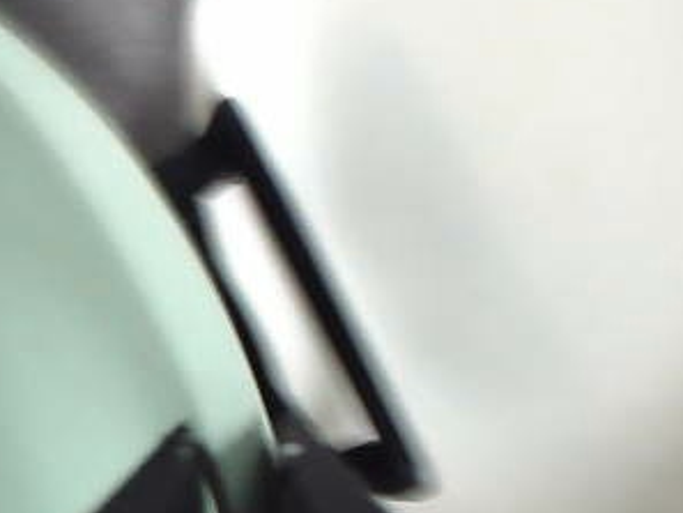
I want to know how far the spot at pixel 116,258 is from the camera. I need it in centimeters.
~14.8 centimeters
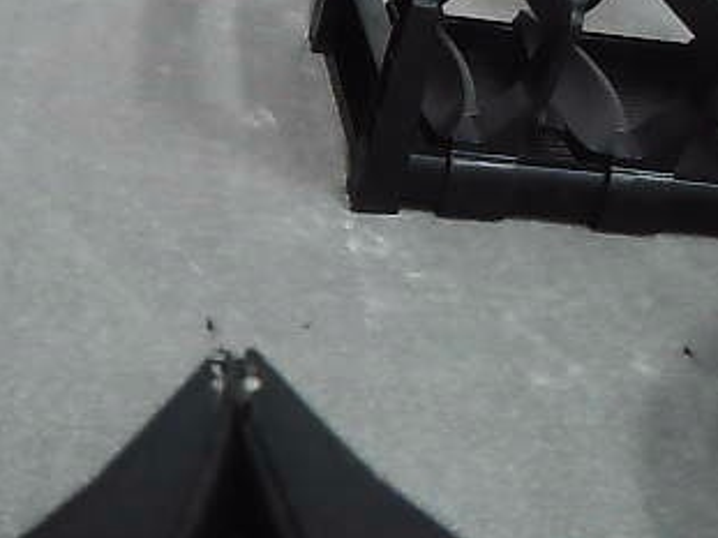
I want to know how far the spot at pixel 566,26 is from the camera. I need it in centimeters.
~33.5 centimeters
